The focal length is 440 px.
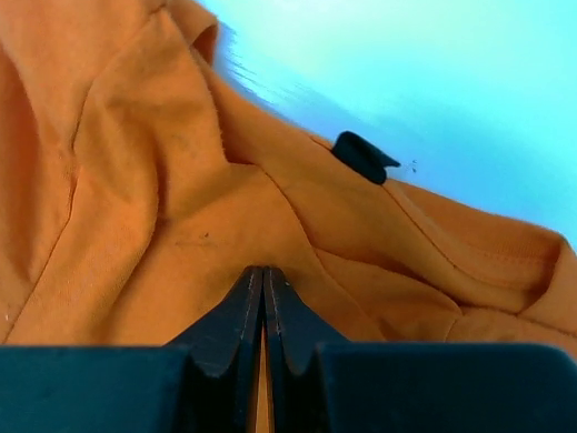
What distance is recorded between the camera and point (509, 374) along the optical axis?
3.2cm

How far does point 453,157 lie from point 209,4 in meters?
0.091

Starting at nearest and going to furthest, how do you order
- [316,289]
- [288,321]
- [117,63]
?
[288,321]
[117,63]
[316,289]

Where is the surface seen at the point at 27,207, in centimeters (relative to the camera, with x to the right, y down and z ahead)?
(-8.4, -0.3, 13.5)

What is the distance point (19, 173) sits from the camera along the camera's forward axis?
132 millimetres

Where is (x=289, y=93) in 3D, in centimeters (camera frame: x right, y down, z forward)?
(0.0, -3.9, 14.0)

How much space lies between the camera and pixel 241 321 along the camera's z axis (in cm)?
9.3

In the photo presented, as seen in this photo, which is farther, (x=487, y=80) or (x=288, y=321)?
(x=487, y=80)

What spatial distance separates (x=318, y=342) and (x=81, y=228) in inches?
3.50

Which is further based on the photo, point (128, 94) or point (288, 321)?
point (128, 94)

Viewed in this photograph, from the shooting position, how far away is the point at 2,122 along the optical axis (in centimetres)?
12.7

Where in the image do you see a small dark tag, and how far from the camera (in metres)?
(359, 155), 0.135 metres

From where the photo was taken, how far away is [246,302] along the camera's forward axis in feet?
0.347

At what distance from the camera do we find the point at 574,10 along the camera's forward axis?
0.438ft

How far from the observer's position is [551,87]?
0.453 feet

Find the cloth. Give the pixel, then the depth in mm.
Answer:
(132, 207), 129 mm

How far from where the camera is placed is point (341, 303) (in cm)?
13.8

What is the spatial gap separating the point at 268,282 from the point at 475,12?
0.102 m

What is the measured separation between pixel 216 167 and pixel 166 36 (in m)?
0.038
